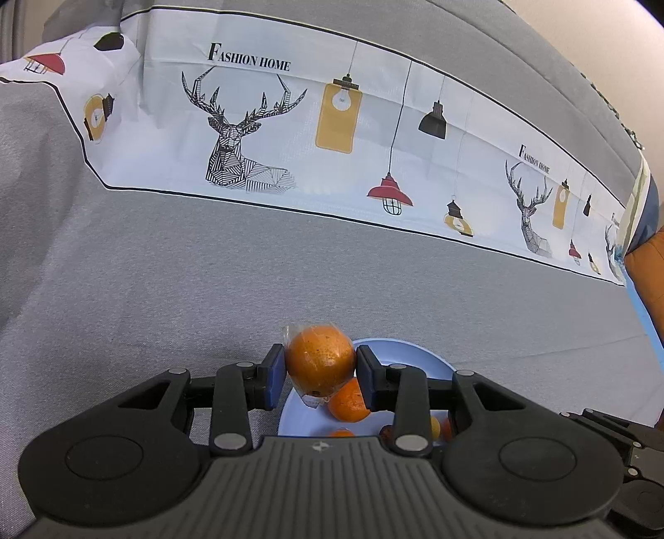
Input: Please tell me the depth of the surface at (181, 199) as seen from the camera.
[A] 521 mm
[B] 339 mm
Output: B
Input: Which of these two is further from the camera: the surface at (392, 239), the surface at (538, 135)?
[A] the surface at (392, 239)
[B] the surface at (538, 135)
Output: B
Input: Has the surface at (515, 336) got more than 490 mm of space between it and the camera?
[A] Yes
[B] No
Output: B
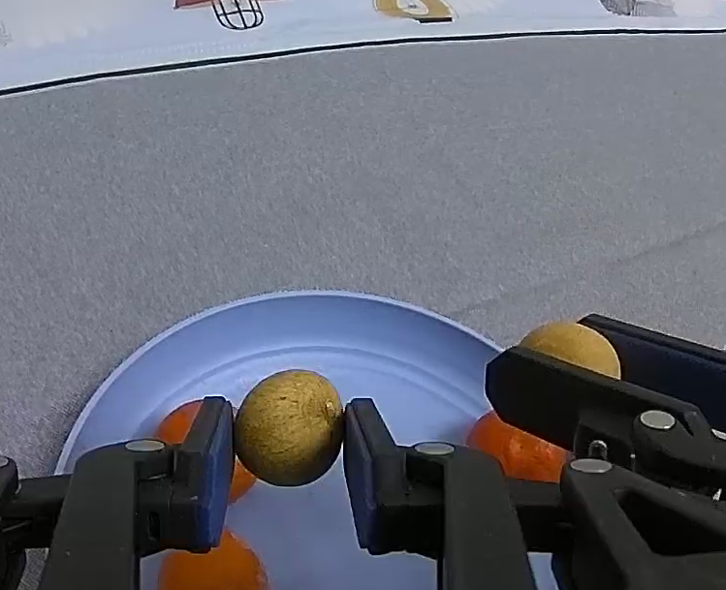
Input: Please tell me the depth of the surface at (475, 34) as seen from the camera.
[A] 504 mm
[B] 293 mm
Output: A
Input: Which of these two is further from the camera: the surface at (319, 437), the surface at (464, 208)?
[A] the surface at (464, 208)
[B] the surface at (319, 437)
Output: A
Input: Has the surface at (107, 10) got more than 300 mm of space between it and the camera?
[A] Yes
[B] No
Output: A
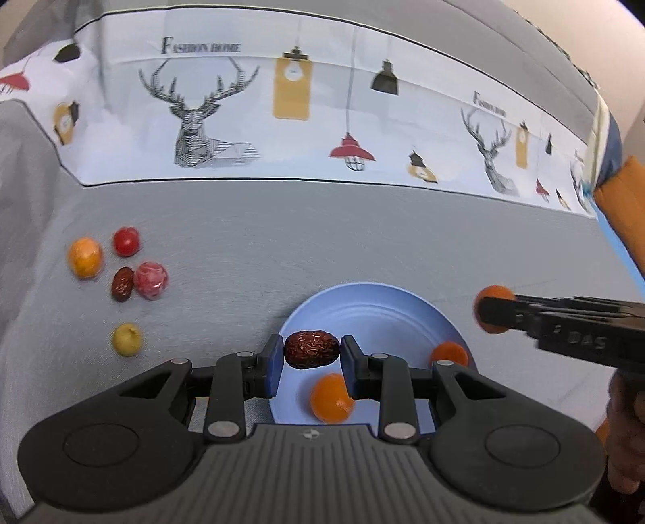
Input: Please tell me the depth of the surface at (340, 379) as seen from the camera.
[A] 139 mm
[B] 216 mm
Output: B
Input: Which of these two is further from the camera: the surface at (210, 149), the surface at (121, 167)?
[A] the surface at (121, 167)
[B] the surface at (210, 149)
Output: B
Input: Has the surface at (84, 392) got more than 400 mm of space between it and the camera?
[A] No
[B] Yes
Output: A
